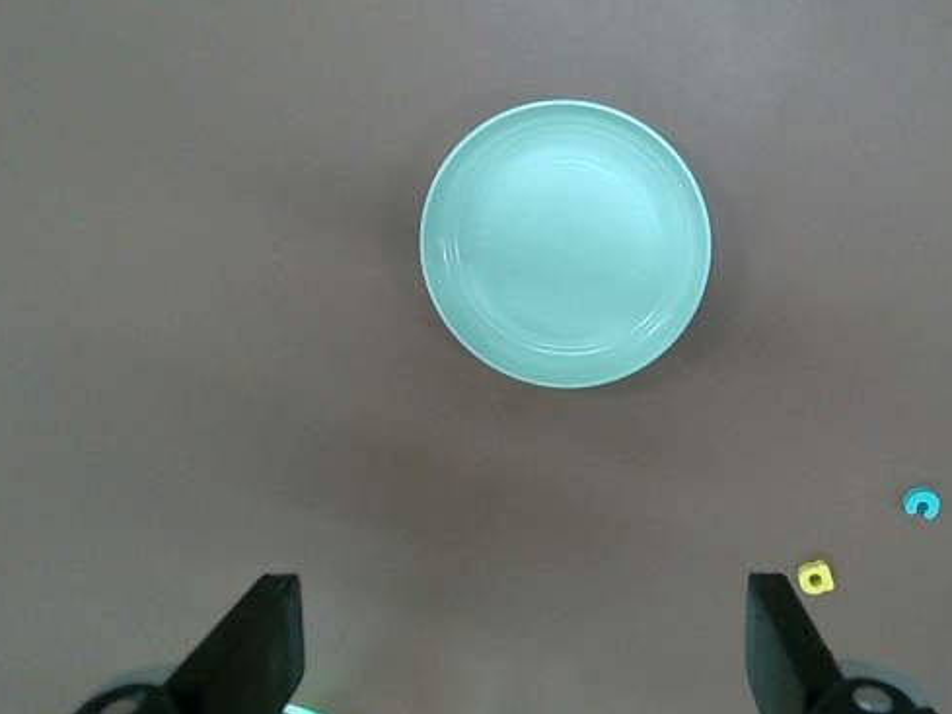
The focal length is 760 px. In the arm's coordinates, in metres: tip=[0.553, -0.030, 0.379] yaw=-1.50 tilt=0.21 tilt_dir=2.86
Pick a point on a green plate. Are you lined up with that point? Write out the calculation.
Green plate: pixel (567, 246)
Where the gripper would land: (598, 239)
Gap right in the image ≈ -0.021 m
Gap up in the image ≈ -0.005 m
Image right, in the arm's axes = (cos(yaw), sin(yaw)) = (cos(-1.50), sin(-1.50)) = (0.071, -0.997)
Image up, in the arm's axes = (-sin(yaw), cos(yaw)) = (0.997, 0.071)
Move = gap right × image right + gap up × image up = -0.021 × (0.071, -0.997) + (-0.005) × (0.997, 0.071) = (-0.006, 0.021) m
New position = tip + move = (0.553, -0.030) + (-0.006, 0.021) = (0.547, -0.009) m
Length of the move = √((-0.006)² + 0.021²) = 0.022 m
Lined up (within 0.02 m)? 0.022 ≥ 0.02, so no
